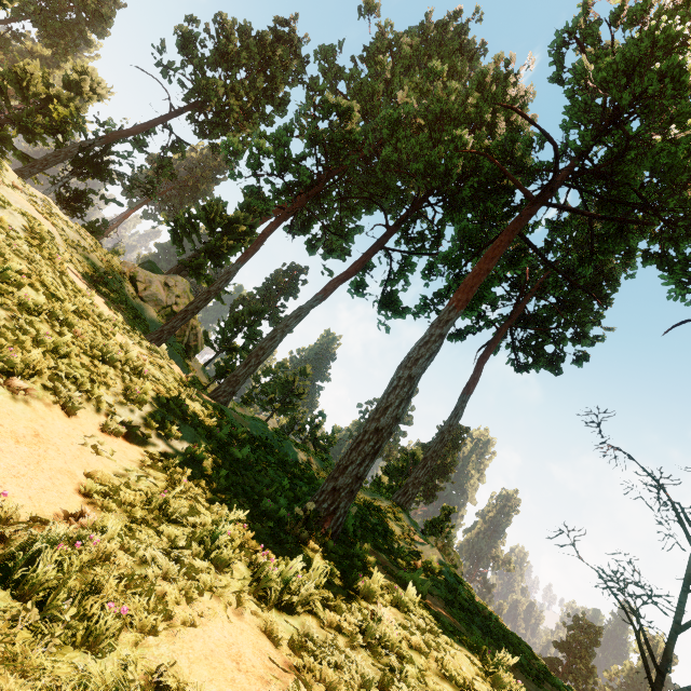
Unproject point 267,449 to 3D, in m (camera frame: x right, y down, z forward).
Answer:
(-3.13, 4.17, 13.84)

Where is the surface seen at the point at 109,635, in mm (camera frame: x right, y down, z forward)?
(-1727, 2122, 2529)

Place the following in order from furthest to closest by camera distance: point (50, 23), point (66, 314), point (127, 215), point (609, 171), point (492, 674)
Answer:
point (127, 215)
point (50, 23)
point (609, 171)
point (66, 314)
point (492, 674)

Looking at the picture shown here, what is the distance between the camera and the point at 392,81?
132ft

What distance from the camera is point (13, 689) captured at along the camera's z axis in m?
1.85

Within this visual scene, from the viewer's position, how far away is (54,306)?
786 centimetres

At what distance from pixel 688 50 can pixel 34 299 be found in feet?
61.5

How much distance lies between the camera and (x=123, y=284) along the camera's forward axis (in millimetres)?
20438

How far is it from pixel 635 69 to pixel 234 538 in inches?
827

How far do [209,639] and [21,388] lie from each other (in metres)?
4.93

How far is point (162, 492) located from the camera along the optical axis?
17.0 ft

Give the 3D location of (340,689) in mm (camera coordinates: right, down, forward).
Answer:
(-47, 3336, 3352)

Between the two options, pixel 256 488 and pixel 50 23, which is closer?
pixel 256 488

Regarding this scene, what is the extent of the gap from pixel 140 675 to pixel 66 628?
2.00 feet

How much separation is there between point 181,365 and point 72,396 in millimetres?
14790

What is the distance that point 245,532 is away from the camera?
5.34m

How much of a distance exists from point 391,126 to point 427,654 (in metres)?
21.4

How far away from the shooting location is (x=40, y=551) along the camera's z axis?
280 centimetres

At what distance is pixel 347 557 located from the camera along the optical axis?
7184 millimetres

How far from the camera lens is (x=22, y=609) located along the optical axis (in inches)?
90.6

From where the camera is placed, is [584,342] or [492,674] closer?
[492,674]

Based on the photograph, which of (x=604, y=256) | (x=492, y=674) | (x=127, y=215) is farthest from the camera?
(x=127, y=215)
